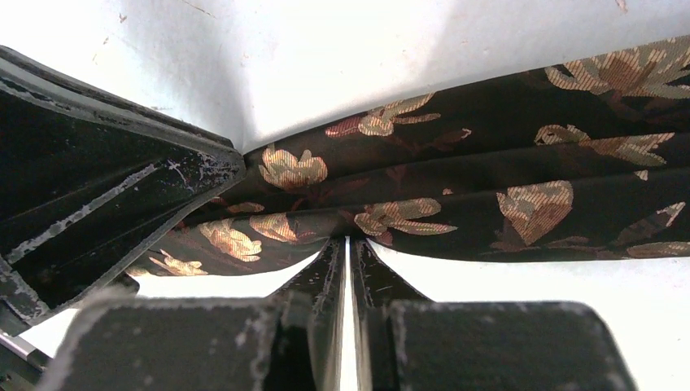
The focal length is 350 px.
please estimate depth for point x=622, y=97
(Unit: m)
0.100 m
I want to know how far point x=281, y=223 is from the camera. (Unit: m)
0.139 m
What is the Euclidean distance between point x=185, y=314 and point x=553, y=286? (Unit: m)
0.138 m
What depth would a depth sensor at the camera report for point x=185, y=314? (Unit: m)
0.034 m
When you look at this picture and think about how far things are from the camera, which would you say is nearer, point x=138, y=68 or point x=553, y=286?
Point x=553, y=286
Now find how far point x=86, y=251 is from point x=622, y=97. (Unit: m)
0.167 m
